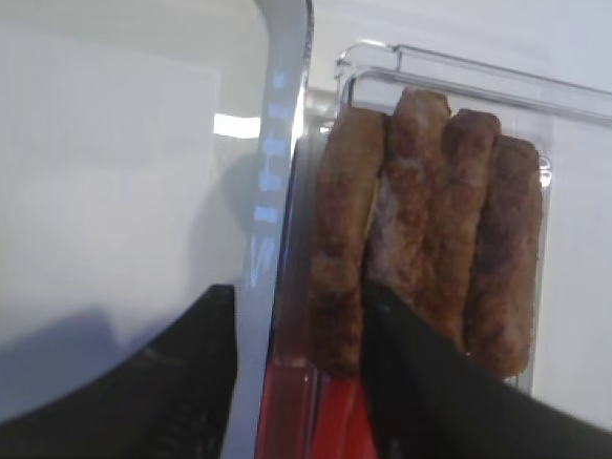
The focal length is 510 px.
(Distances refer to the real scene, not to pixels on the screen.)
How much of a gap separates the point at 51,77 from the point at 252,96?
0.072 m

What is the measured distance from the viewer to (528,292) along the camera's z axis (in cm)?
16.1

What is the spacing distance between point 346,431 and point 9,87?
0.163 m

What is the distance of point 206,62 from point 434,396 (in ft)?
0.533

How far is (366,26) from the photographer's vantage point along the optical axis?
0.715 ft

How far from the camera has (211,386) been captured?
3.72 inches

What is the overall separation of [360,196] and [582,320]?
7.03 inches

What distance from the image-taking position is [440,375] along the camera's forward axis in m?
0.079

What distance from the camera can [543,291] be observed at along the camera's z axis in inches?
9.77

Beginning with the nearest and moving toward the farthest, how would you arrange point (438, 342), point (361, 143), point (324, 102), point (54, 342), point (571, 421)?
point (571, 421), point (438, 342), point (361, 143), point (54, 342), point (324, 102)

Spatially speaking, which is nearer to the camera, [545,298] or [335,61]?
[335,61]

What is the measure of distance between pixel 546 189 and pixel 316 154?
0.118 metres

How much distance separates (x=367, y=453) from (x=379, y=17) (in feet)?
0.565

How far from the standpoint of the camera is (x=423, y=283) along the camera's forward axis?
14.8 centimetres

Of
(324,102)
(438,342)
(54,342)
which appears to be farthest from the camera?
(324,102)

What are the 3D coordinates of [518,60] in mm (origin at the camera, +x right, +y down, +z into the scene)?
(100, -79, 241)

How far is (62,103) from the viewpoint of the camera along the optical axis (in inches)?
7.17

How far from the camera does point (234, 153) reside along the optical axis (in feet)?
0.658

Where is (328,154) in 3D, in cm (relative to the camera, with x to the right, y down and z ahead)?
(0.6, -2.1, 14.1)

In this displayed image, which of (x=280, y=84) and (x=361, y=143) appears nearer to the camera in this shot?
(x=361, y=143)

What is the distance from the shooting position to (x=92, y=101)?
185 millimetres

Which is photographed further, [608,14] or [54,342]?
[608,14]

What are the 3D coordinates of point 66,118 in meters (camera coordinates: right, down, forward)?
(-0.085, -0.040, 0.183)
